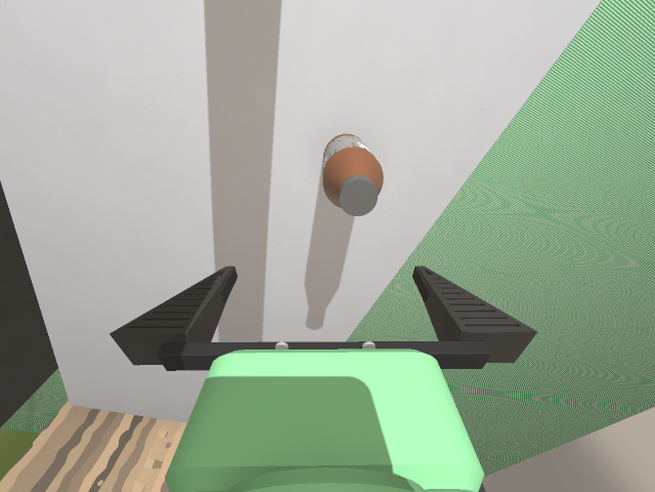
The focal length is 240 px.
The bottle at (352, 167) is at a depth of 19.6 cm.
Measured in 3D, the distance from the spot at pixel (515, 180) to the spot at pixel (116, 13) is 157.9 cm.
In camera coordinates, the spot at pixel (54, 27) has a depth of 23.3 cm.
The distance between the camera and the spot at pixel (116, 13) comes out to 22.8 cm.
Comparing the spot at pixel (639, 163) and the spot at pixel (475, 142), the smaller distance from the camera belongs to the spot at pixel (475, 142).
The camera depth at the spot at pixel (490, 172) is 122.9 cm.
